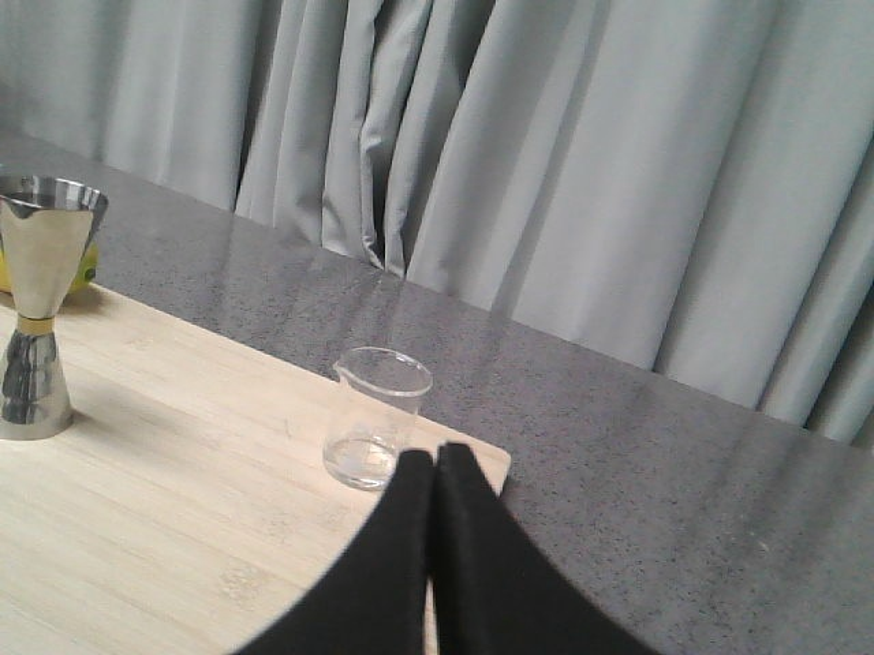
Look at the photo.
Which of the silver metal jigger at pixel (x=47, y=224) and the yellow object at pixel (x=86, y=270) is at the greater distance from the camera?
The yellow object
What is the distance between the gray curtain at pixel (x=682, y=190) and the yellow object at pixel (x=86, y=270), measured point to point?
Approx. 53.7 centimetres
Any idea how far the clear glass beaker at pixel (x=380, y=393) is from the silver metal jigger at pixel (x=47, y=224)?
Approx. 16.7 centimetres
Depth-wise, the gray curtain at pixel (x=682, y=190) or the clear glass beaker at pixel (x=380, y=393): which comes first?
The clear glass beaker
